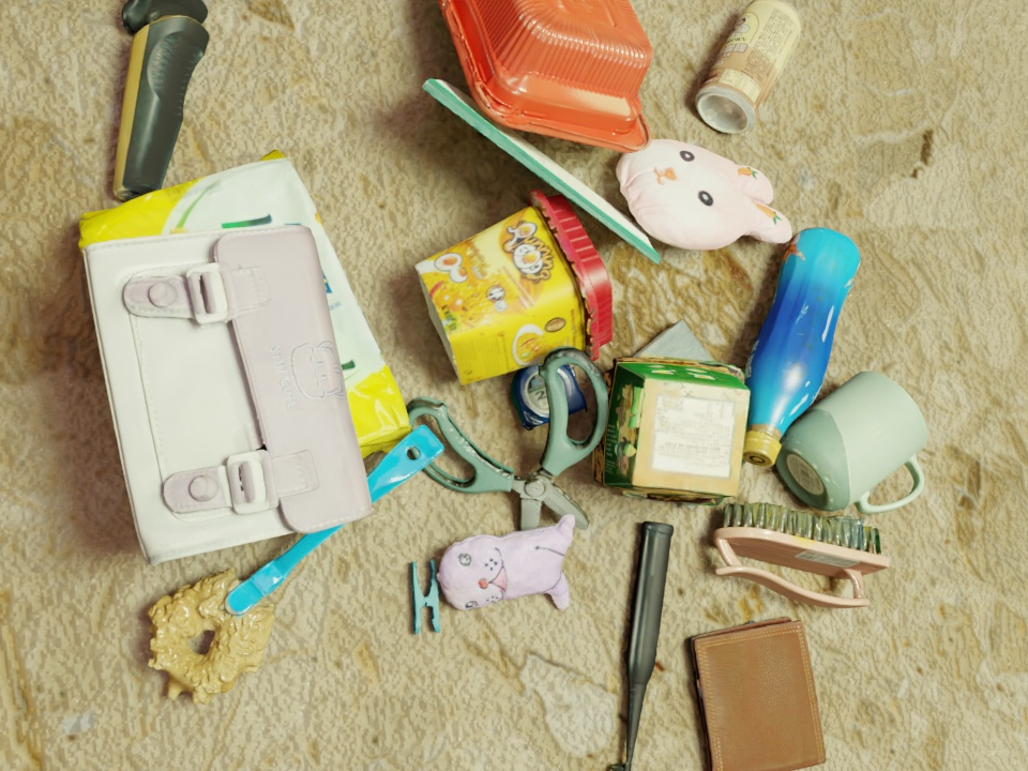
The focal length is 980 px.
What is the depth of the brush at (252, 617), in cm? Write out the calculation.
Opposite edges: (149, 644), (442, 448)
Physical span across the line of sight ≈ 24.7 cm
Span in pixels = √((442 − 149)² + (644 − 448)²) = 353 px
Depth = focal length × physical span / span in pixels = 980 × 24.7 / 353 = 68.6 cm
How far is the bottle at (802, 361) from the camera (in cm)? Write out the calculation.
Opposite edges: (832, 230), (754, 463)
Physical span across the line of sight ≈ 20.9 cm
Span in pixels = √((832 − 754)² + (463 − 230)²) = 246 px
Depth = focal length × physical span / span in pixels = 980 × 20.9 / 246 = 83.3 cm
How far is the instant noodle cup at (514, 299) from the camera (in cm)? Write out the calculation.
Opposite edges: (438, 334), (603, 263)
Physical span across the line of sight ≈ 13.7 cm
Span in pixels = √((603 − 438)² + (334 − 263)²) = 180 px
Depth = focal length × physical span / span in pixels = 980 × 13.7 / 180 = 74.6 cm
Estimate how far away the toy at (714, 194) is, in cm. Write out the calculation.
Opposite edges: (616, 173), (793, 233)
Physical span across the line of sight ≈ 16.0 cm
Span in pixels = √((793 − 616)² + (233 − 173)²) = 187 px
Depth = focal length × physical span / span in pixels = 980 × 16.0 / 187 = 83.9 cm
